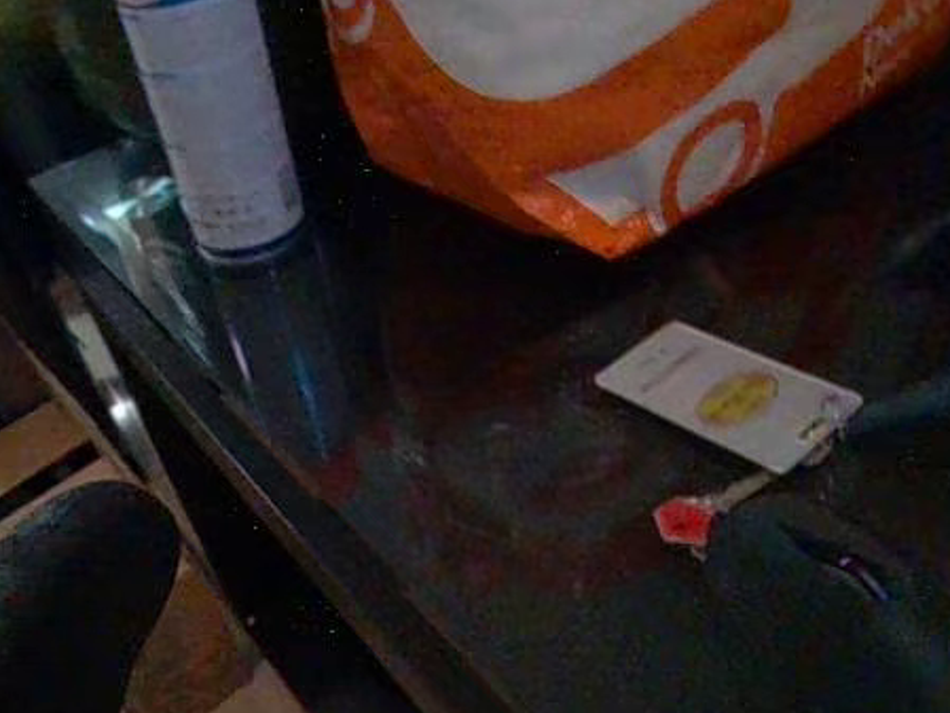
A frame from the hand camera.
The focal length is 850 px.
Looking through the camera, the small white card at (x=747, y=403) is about 32.2 cm away.
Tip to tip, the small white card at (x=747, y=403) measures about 8.4 cm.
